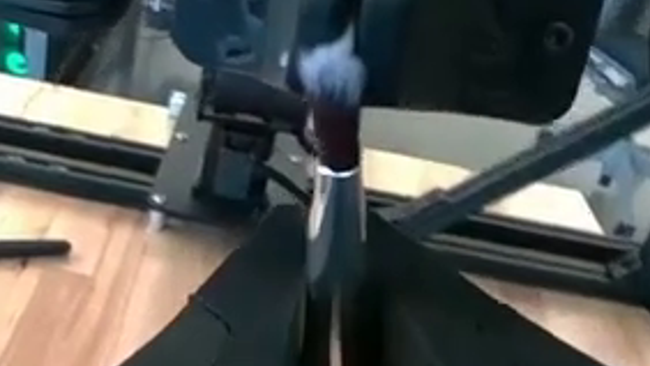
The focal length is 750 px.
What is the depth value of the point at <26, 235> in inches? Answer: Approx. 21.5 inches.
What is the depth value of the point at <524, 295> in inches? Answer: Approx. 24.7 inches.
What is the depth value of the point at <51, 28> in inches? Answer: Approx. 6.0 inches.
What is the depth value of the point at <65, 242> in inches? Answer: Approx. 21.2 inches.
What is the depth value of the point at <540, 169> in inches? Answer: Approx. 23.1 inches.
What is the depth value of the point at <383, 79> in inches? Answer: Approx. 2.7 inches.
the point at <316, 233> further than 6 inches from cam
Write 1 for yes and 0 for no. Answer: 0
